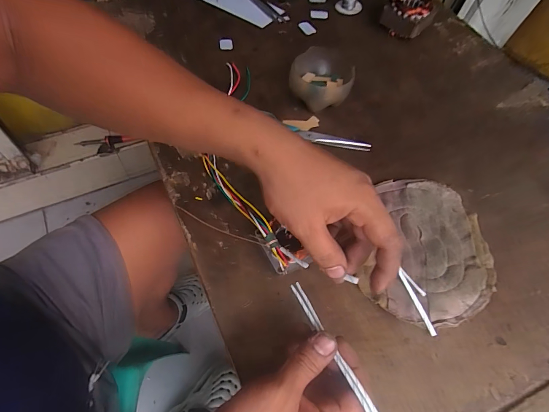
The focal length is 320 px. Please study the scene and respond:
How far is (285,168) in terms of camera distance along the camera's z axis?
24.4 centimetres

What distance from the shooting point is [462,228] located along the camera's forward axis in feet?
1.373

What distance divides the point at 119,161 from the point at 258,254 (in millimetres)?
865

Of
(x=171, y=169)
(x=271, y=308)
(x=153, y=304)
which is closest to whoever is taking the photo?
(x=271, y=308)

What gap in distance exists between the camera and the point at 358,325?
0.356 meters

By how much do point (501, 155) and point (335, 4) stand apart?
416mm

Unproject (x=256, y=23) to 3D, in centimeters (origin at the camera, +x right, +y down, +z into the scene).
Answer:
(-3.6, -33.9, 61.6)

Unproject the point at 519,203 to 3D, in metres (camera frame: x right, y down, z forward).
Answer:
(0.332, -0.002, 0.462)

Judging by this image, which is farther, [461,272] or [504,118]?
[504,118]

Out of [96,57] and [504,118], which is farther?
[504,118]

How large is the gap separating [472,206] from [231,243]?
12.85 inches

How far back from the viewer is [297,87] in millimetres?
498

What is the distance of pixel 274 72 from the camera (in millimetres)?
545

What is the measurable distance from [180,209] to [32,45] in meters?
0.216

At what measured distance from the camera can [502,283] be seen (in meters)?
0.401

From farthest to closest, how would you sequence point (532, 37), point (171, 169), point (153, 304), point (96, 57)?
point (532, 37), point (153, 304), point (171, 169), point (96, 57)

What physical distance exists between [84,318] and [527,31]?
2.135m

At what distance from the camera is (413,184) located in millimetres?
440

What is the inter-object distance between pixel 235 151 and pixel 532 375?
38.4 centimetres

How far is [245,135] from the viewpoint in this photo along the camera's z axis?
251 millimetres

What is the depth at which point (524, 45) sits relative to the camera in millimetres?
1687

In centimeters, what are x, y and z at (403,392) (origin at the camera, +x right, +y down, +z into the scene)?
(12.8, 18.8, 32.6)

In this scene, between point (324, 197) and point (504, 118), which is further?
point (504, 118)
